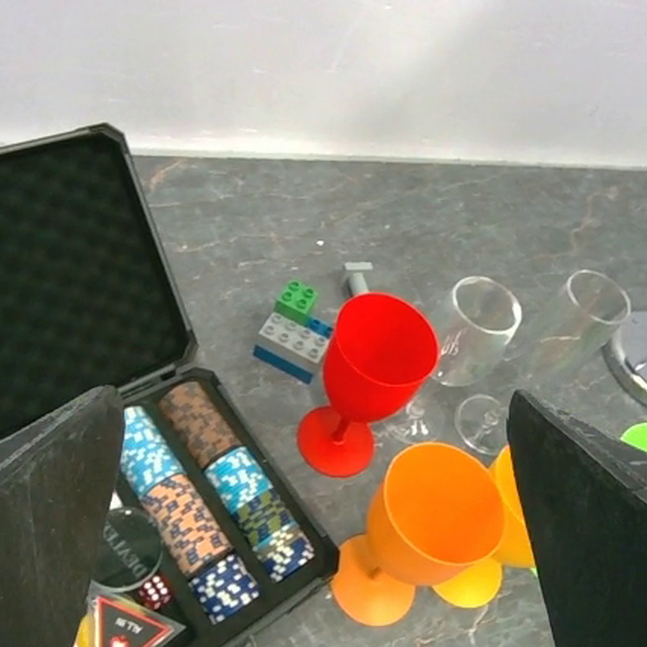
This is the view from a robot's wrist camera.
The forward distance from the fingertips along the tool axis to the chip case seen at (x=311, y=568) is 0.090 m.
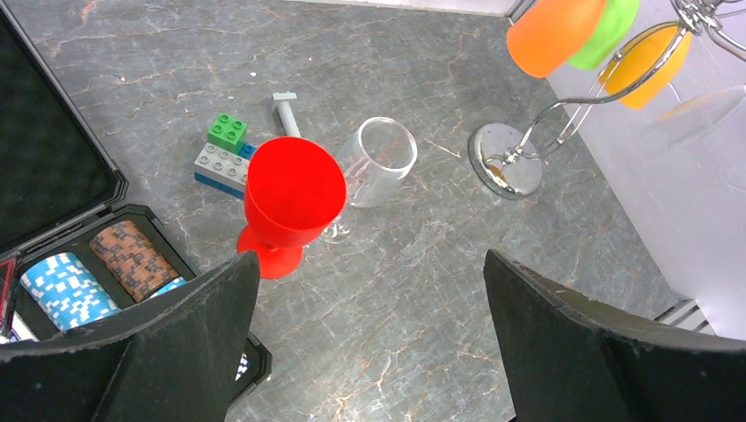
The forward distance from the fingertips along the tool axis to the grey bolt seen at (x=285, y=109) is 0.344 m.
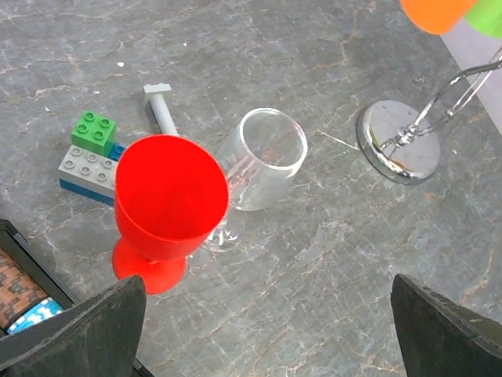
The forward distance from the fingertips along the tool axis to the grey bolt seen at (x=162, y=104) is 0.346 m.
